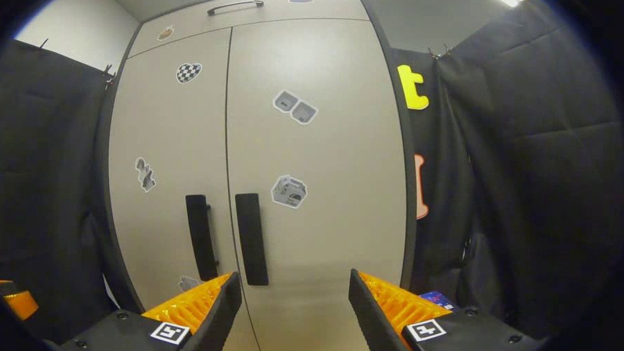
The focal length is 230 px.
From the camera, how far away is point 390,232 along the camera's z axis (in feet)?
0.98

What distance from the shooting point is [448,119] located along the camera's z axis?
2.655 feet

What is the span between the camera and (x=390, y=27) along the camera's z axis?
950 mm

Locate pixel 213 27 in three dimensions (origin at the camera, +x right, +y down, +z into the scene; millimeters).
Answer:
(-175, -320, 301)

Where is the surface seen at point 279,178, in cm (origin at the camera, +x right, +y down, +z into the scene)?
(-4.3, 0.5, 29.6)

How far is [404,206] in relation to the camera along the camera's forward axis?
0.30m

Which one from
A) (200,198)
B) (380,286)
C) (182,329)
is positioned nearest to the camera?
(182,329)

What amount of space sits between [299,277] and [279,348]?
21.0cm

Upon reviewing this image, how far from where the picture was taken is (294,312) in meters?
0.30

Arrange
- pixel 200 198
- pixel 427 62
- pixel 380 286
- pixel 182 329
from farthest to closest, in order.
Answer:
pixel 427 62, pixel 200 198, pixel 380 286, pixel 182 329

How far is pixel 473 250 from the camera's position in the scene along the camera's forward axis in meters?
0.68

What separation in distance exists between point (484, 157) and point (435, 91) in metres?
0.44

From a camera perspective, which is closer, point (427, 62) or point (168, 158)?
point (168, 158)

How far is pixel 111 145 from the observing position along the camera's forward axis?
30.7cm

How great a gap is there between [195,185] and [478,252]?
3.138ft

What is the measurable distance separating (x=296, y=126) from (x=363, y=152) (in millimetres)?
100

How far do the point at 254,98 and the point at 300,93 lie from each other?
0.07 meters

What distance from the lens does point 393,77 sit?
0.30 m

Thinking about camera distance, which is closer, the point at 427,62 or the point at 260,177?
the point at 260,177

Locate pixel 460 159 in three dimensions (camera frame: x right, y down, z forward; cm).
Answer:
(60.7, -8.0, 76.7)

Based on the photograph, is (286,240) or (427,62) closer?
(286,240)

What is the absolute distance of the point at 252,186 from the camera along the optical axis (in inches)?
11.63

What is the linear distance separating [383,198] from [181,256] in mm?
340
